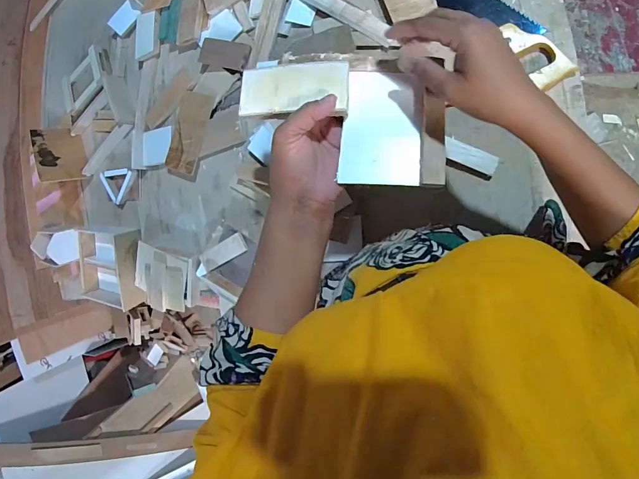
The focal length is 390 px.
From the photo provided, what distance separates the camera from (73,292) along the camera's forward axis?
805mm

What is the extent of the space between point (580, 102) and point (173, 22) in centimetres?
67.8

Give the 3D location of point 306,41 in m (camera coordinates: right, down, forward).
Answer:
(-0.029, -0.304, 0.540)

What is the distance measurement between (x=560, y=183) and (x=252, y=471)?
33.1 centimetres

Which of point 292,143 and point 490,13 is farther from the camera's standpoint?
point 490,13

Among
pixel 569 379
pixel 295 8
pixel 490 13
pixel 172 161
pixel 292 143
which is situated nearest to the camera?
pixel 569 379

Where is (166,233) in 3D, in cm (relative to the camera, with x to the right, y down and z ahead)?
(-28.3, -1.5, 67.6)

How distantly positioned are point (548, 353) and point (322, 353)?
150 millimetres

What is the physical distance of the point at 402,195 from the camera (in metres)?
0.549

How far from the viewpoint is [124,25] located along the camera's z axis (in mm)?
626

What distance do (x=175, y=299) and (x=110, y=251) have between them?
0.209 metres

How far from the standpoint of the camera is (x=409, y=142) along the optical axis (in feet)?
1.114

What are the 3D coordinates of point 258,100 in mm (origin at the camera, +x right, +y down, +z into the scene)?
(-60, -130, 345)

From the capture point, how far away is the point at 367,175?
34.4cm

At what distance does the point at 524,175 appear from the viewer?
1.557 ft

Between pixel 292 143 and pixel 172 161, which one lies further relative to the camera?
pixel 172 161

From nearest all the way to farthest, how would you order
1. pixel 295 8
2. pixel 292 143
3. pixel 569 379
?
pixel 569 379 → pixel 292 143 → pixel 295 8

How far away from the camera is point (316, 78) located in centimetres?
33.5

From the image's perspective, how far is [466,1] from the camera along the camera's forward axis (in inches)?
17.92

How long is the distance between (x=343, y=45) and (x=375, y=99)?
218 millimetres

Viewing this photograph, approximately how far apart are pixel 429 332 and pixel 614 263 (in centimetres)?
20.3

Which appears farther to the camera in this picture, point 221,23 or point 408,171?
point 221,23

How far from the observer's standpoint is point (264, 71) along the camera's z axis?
1.131 ft
